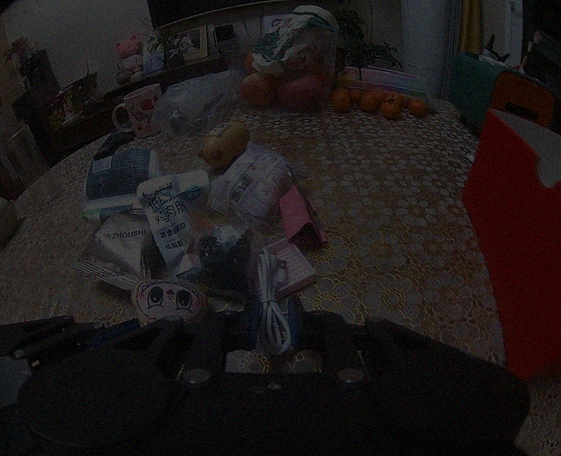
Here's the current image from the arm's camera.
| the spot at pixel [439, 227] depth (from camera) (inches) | 8.4 |
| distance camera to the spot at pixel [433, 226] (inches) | 8.5 |
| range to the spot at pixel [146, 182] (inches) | 8.9 |
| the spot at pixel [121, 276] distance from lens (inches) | 7.4 |
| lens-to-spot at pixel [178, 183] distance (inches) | 9.3 |
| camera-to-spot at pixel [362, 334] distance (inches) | 3.3 |
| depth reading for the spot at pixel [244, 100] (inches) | 18.5 |
